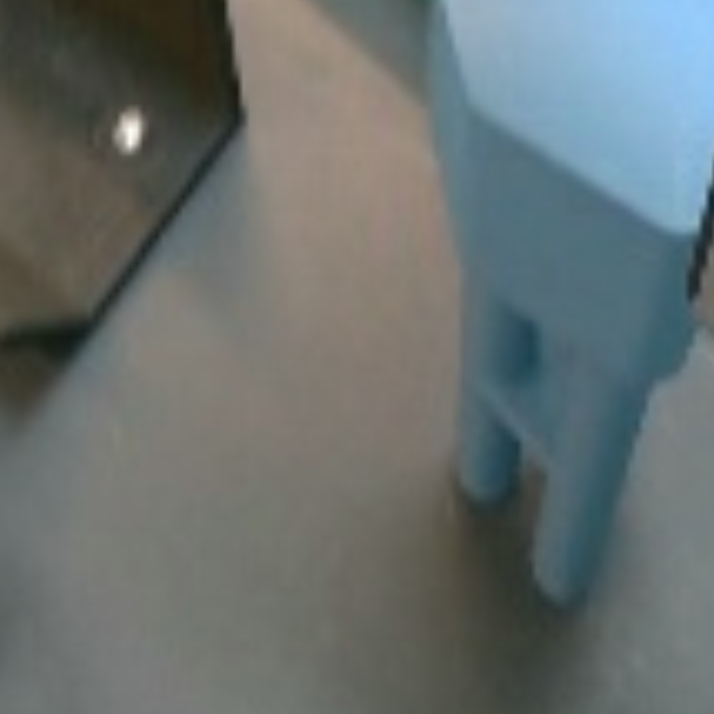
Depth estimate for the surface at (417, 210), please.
roughly 34.5 cm

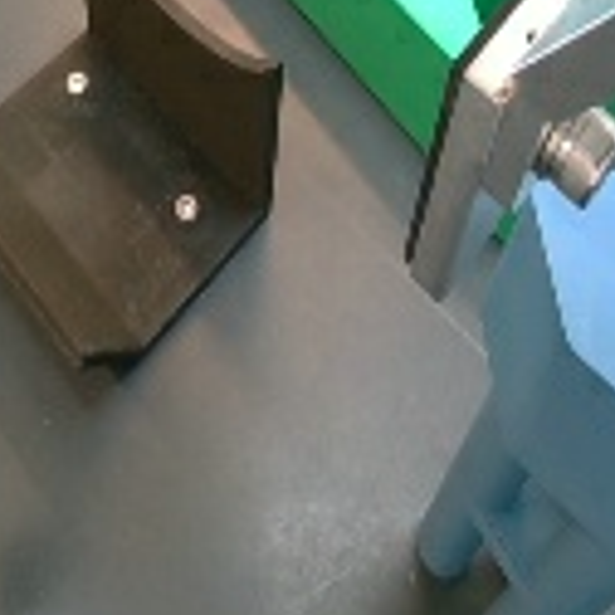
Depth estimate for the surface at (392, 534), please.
roughly 29.5 cm

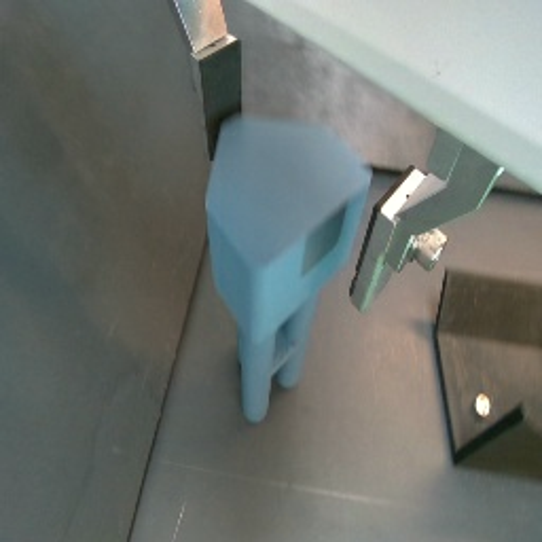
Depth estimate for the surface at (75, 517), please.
roughly 17.6 cm

